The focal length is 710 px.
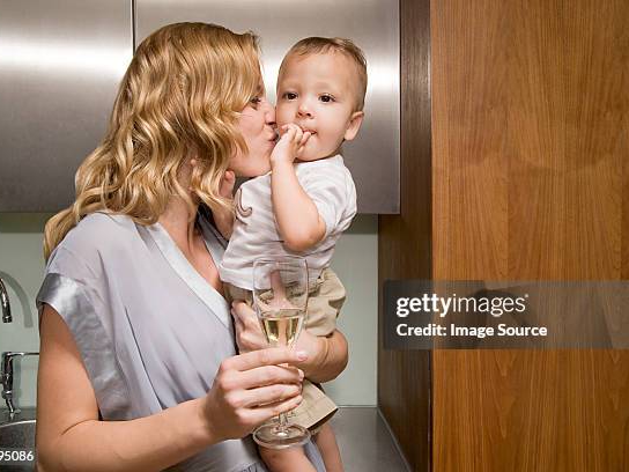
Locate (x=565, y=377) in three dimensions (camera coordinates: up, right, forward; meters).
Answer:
(-0.35, 0.62, 1.75)

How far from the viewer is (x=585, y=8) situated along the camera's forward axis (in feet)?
5.67

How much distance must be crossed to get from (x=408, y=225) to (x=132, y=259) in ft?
3.32

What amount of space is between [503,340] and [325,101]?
0.77 m

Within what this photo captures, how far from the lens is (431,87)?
171 centimetres

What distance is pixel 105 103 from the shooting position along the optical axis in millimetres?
2020

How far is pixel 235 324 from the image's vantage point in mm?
1245

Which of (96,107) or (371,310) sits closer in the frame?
(96,107)

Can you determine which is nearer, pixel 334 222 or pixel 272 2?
pixel 334 222

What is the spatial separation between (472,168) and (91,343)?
1.01 meters

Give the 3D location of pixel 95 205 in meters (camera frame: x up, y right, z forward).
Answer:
(0.05, -0.37, 1.20)

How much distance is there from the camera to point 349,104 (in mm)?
1408

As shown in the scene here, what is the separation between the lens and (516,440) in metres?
1.74

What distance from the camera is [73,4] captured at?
79.1 inches

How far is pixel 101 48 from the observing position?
6.61ft

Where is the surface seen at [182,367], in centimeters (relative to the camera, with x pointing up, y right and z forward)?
(-22, -22, 118)

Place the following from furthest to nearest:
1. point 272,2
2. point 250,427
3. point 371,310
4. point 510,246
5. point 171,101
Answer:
1. point 371,310
2. point 272,2
3. point 510,246
4. point 171,101
5. point 250,427

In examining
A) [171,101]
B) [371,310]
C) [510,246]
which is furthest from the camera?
[371,310]

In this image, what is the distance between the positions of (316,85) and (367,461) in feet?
3.78

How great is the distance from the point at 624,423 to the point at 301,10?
1406 millimetres

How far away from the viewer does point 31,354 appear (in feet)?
7.25

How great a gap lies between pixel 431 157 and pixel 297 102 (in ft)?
1.53

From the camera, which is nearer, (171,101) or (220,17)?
(171,101)
